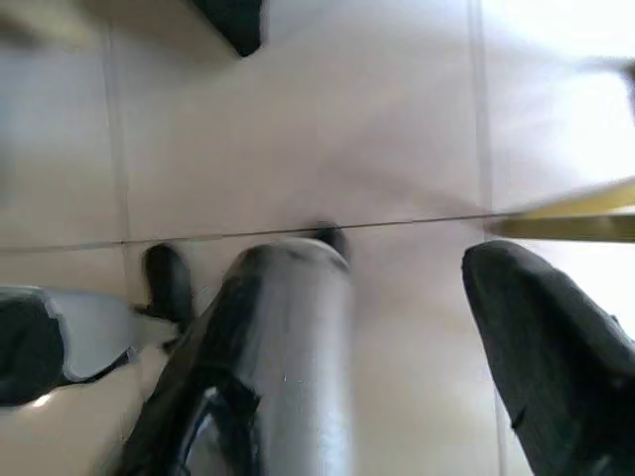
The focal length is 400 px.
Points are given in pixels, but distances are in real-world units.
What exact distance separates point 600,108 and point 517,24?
17.3 centimetres

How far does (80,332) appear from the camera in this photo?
0.35m

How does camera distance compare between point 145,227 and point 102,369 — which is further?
point 145,227

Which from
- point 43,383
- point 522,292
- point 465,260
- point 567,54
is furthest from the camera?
point 567,54

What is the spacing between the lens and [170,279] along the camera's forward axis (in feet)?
1.96

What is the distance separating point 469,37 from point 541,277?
62.3cm

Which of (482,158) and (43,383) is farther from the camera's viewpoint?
(482,158)

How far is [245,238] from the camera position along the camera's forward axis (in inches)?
24.82

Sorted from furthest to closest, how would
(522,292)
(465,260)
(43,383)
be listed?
(43,383)
(465,260)
(522,292)

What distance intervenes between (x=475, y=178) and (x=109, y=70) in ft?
1.98

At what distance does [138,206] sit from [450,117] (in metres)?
0.51

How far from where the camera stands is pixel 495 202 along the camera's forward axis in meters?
0.60

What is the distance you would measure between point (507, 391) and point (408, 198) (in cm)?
54.7

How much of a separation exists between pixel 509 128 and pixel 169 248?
1.795 feet

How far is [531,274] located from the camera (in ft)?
0.25

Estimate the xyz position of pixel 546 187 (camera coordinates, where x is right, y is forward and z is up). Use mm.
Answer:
(337, 591, 70)

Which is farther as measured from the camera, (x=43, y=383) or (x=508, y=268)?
(x=43, y=383)

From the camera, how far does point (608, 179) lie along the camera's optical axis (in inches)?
22.84

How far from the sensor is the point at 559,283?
0.07 meters

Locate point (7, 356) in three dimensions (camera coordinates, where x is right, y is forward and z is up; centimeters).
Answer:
(-24.9, 32.1, -9.7)

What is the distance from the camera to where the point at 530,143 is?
59.4 centimetres

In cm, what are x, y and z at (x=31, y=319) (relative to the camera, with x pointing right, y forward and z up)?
(-25.3, 35.3, -7.5)

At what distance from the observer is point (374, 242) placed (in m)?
0.62
